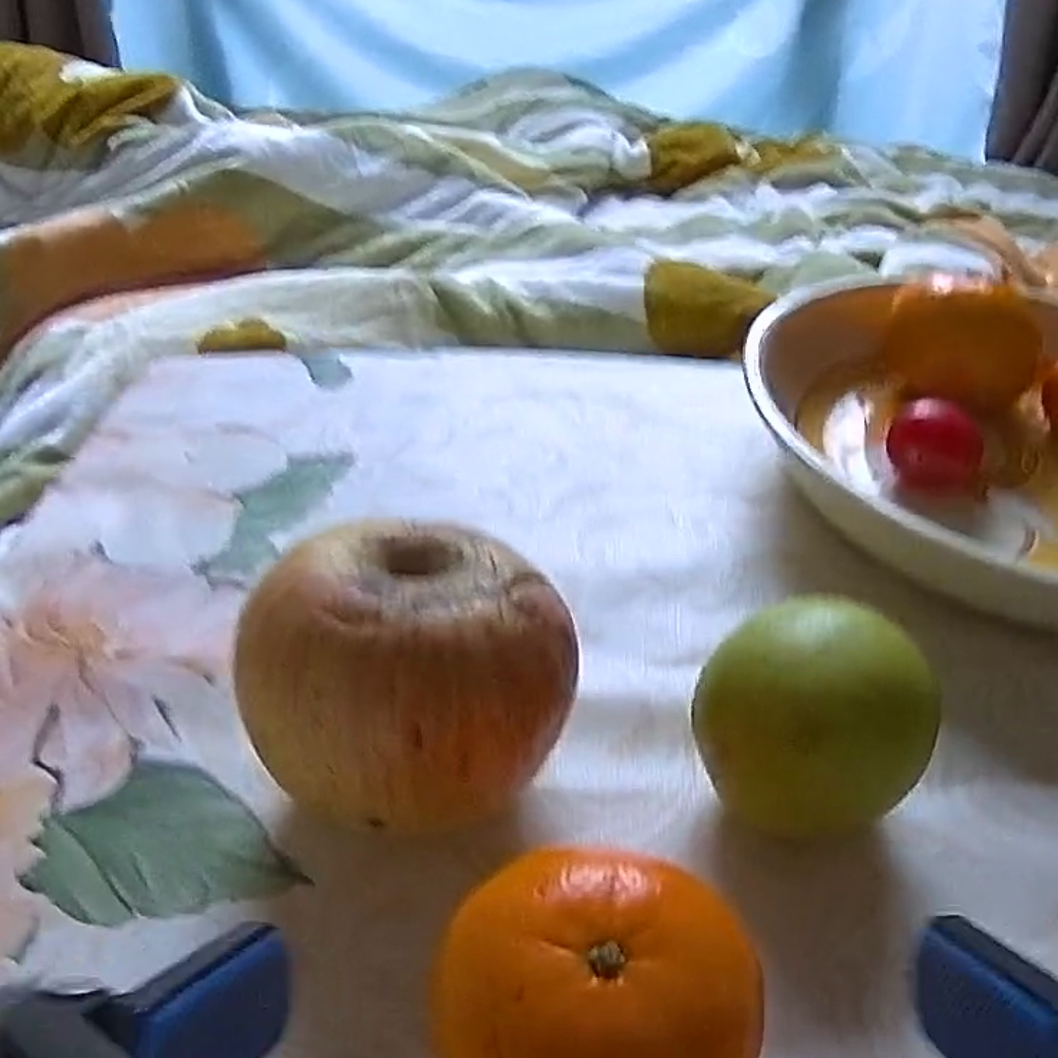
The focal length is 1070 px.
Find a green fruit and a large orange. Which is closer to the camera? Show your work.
Green fruit: pixel (815, 707), depth ~ 20.6 cm
Large orange: pixel (599, 987), depth ~ 16.0 cm
Compare the depths: 16.0 < 20.6
Answer: large orange
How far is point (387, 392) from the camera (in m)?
0.37
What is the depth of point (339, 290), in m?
0.73
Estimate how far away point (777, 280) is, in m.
0.87
